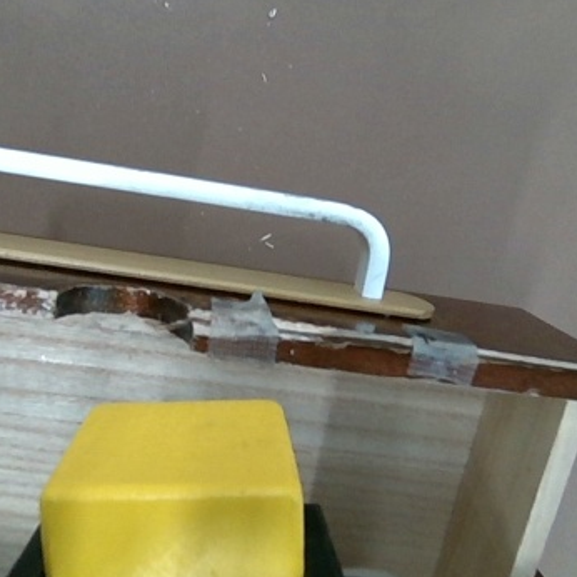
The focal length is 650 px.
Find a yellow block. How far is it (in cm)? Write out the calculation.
Location: (174, 531)
Edge pixels: (44, 548), (302, 548)
Apparent size = 302 - 44 = 258 px
Actual size ≈ 4.9 cm
Depth = focal length * actual size / apparent size = 650 * 4.9 / 258 = 12.3 cm
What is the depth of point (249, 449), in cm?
13.9
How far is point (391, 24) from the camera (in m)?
0.341
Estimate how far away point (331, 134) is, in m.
0.356
